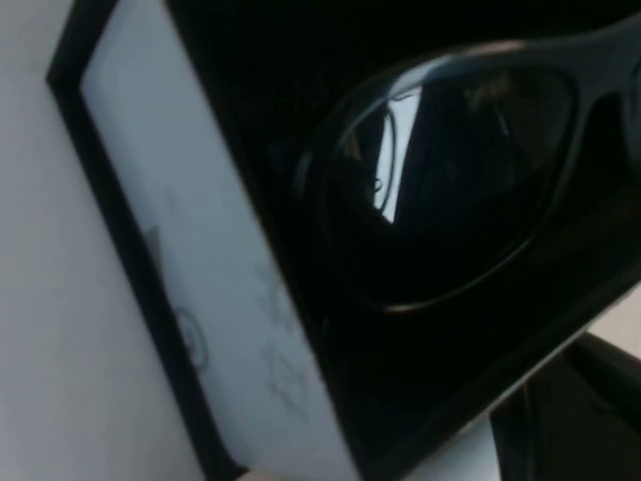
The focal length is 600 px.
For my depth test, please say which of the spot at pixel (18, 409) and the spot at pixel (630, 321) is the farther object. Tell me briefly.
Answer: The spot at pixel (630, 321), I'd say.
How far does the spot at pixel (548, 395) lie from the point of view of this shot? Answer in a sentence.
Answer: It's 86 mm away.
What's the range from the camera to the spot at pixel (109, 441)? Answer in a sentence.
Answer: That's 94 mm.
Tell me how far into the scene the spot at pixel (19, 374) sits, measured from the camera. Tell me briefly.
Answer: Roughly 92 mm.
